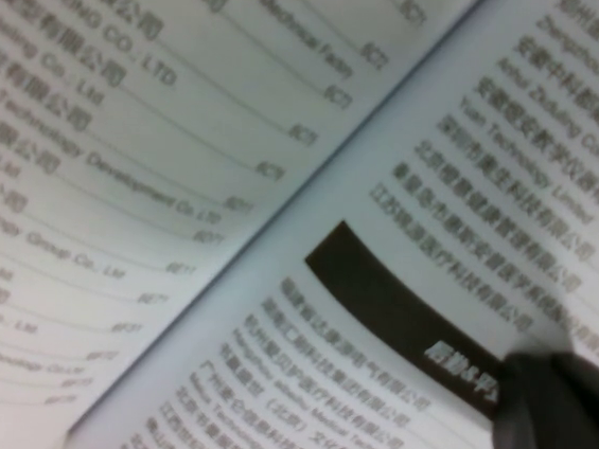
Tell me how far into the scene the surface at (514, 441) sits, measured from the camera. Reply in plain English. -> 10.7 cm, roughly.
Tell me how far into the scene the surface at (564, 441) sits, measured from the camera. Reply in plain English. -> 8.6 cm, roughly.
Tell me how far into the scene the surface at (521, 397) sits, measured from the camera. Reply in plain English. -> 10.3 cm, roughly.
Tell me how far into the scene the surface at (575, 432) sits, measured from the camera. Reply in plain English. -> 8.8 cm, roughly.
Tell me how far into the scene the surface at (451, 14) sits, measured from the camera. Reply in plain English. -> 11.8 cm, roughly.
